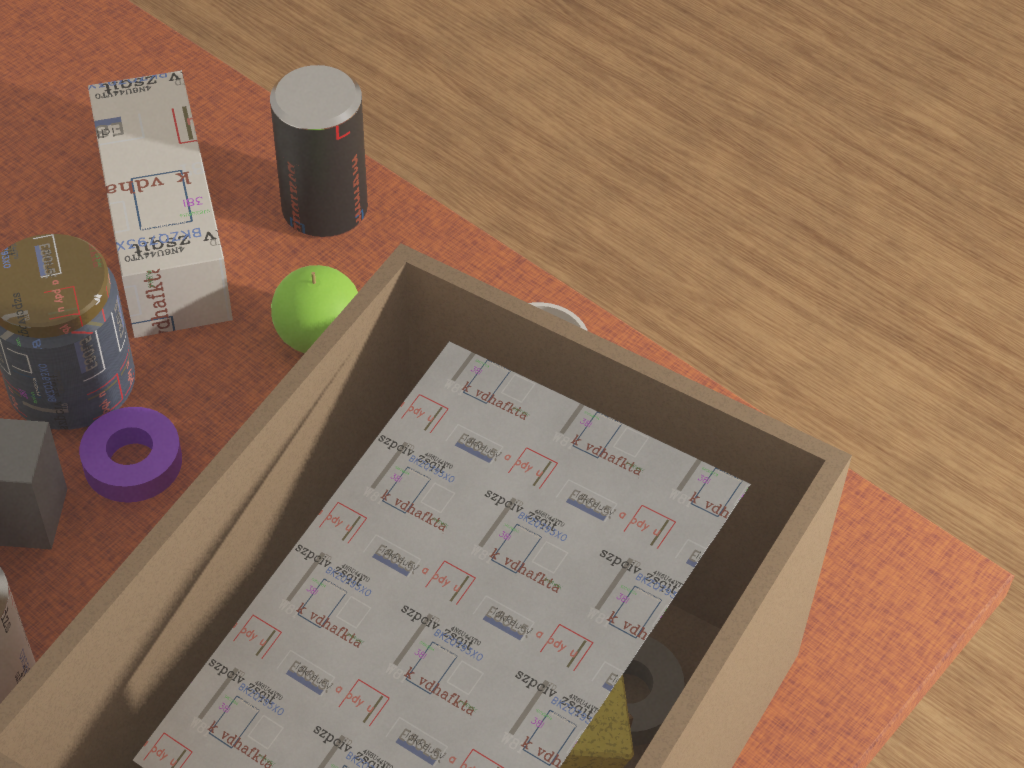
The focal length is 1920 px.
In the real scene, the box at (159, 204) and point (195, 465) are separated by 0.20 metres, point to point.
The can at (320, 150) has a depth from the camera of 1.38 metres.
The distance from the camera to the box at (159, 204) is 1.39 metres.
